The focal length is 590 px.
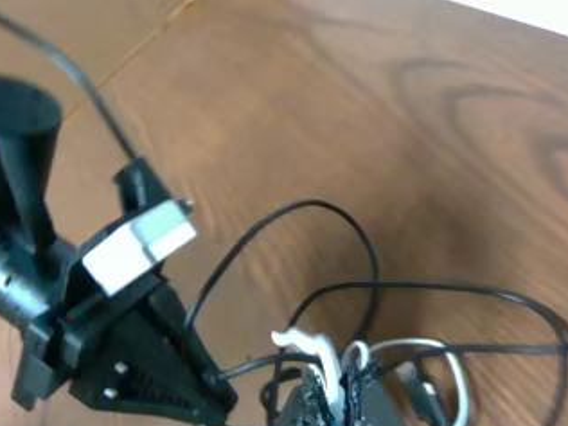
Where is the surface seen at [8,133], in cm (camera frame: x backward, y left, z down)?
(-29.6, 13.5, -3.9)

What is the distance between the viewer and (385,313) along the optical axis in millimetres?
432

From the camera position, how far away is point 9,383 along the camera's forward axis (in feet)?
2.092

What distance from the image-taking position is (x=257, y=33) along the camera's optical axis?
0.799 meters

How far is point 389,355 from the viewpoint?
0.410m

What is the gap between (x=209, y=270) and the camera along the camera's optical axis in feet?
1.862

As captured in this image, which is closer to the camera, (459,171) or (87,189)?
(459,171)

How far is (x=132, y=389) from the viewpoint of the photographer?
1.098ft

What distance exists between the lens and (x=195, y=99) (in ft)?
2.568

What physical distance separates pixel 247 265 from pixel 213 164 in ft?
0.562

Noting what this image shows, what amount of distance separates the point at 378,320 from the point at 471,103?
216mm

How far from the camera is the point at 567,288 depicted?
0.367 meters

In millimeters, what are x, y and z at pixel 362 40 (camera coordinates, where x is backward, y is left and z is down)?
(-657, -90, -195)

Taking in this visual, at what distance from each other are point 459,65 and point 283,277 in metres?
0.261

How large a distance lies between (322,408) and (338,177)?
1.527ft

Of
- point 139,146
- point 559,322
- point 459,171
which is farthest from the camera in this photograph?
point 139,146

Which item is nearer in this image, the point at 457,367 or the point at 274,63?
the point at 457,367

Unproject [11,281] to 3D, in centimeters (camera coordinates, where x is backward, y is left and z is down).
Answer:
(-32.6, 14.8, 3.7)

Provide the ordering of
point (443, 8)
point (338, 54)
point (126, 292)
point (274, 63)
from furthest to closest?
point (274, 63) > point (338, 54) > point (443, 8) > point (126, 292)

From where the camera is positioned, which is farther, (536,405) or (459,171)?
(459,171)

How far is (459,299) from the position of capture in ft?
1.332

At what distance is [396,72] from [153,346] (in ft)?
1.290

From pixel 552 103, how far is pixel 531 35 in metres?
0.094
